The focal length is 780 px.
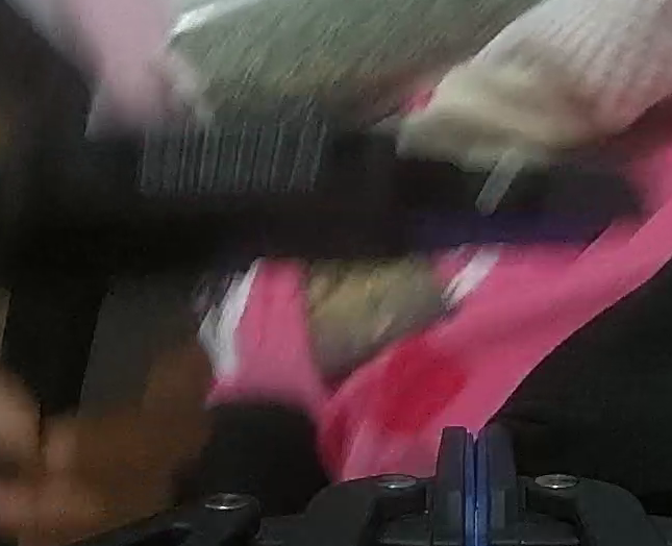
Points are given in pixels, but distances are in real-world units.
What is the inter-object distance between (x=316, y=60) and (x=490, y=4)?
227mm

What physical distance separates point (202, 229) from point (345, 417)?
209 mm

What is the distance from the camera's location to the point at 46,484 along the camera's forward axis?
16.5cm

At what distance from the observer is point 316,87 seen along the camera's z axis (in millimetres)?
845

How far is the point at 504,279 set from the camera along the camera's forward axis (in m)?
0.380

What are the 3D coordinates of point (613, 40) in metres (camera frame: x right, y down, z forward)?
(0.167, -0.144, 0.440)

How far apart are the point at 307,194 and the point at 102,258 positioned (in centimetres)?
5.5

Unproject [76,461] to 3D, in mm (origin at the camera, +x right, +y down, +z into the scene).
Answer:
(-59, 42, 165)

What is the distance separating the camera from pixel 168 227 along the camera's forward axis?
0.146 m

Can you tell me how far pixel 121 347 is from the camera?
0.568 feet

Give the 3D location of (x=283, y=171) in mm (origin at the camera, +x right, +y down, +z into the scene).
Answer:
(-9, -17, 133)

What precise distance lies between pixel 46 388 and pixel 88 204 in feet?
0.164

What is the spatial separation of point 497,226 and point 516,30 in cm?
45.5

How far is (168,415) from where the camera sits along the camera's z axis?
177 millimetres

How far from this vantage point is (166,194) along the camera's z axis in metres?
0.141

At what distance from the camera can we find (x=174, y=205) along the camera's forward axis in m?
0.141

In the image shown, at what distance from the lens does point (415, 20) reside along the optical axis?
0.871 metres

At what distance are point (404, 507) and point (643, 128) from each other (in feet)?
1.533
